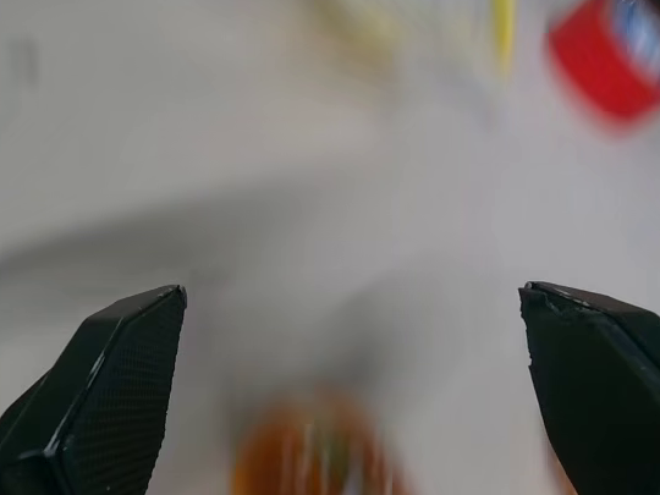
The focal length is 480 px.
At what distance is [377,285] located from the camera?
0.617 ft

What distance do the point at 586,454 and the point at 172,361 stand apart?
0.07m

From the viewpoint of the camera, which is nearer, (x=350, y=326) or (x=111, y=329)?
(x=111, y=329)

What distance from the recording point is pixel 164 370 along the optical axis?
0.09 meters

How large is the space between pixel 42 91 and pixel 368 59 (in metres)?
0.17

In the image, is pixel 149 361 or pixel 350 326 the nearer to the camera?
pixel 149 361

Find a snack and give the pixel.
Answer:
(326,487)

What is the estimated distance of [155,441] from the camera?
8.1 centimetres

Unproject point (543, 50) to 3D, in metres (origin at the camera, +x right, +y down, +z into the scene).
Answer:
(0.180, -0.166, 0.411)

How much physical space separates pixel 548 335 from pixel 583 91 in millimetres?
361

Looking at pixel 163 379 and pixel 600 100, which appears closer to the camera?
pixel 163 379

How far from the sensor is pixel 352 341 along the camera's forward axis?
6.75 inches

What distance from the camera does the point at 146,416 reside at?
0.08 meters

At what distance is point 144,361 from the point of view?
77mm

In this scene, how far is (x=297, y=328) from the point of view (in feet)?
0.53

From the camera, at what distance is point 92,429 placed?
6.1 centimetres

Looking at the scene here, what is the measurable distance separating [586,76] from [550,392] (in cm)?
36.5

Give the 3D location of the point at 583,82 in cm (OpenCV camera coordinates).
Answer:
(19.7, -12.8, 37.9)
